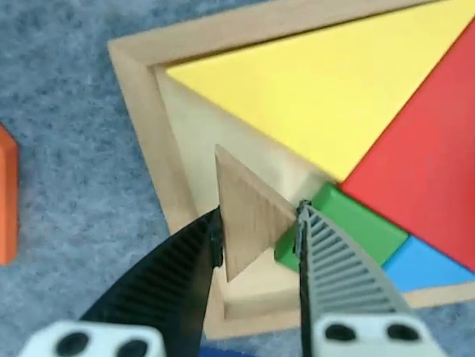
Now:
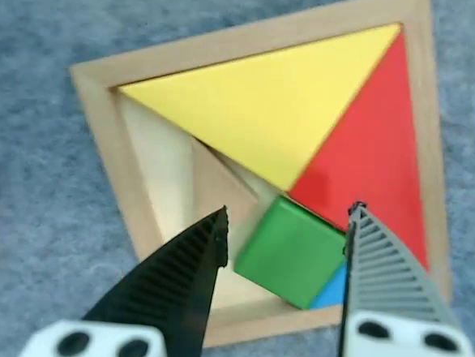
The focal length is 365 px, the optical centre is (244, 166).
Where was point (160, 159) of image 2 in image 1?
[202, 145]
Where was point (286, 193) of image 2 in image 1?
[341, 184]
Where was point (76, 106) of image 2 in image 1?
[111, 86]
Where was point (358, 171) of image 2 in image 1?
[424, 161]
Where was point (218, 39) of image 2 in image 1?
[274, 10]
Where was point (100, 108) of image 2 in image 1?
[140, 89]
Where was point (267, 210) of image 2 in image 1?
[318, 202]
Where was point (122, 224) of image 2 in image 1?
[159, 211]
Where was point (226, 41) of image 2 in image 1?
[284, 13]
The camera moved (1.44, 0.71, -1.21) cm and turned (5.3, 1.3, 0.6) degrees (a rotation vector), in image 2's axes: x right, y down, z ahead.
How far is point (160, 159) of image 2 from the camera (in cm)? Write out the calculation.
Match in image 1: (202, 145)
Lens distortion: small
Without the rotation = (202, 145) rotated by (-5.3, -1.3, -0.6) degrees = (194, 179)
Shift in x = 194 − 160 = 34 px
Pixels from centre = 194 − 244 = -50 px
Depth = (focal length × move right − pixels from centre × move ahead) / shift = (365 × 1.44 − (-50) × (-1.21)) / 34 = (525.6 − 60.5) / 34 = 465.1 / 34 = 13.7 cm
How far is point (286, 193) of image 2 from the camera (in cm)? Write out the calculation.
Match in image 1: (341, 184)
Lens distortion: small
Without the rotation = (341, 184) rotated by (-5.3, -1.3, -0.6) degrees = (333, 217)
Shift in x = 333 − 286 = 47 px
Pixels from centre = 333 − 244 = 89 px
Depth = (focal length × move right − pixels from centre × move ahead) / shift = (365 × 1.44 − 89 × (-1.21)) / 47 = (525.6 − (-107.69)) / 47 = 633.29 / 47 = 13.5 cm
